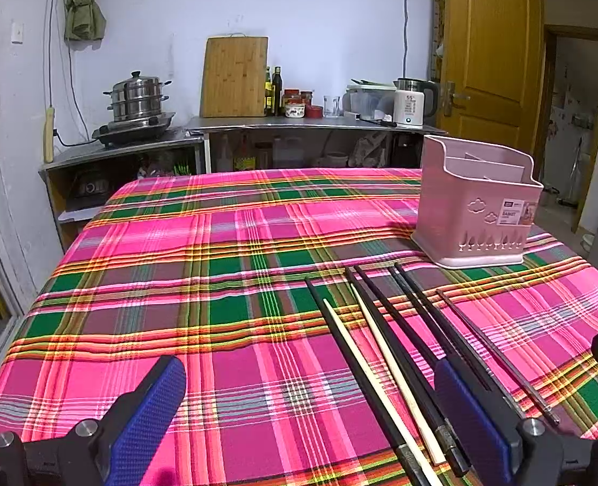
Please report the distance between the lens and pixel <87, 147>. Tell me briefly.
Looks like 122.9 cm.
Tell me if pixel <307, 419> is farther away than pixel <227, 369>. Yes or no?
No.
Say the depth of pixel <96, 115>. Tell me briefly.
About 145.4 cm from the camera.
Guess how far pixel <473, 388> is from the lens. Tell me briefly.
It's 8.2 cm away.
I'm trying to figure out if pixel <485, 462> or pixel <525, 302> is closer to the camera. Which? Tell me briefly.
pixel <485, 462>
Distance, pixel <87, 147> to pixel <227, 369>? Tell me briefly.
It's about 144.7 cm.
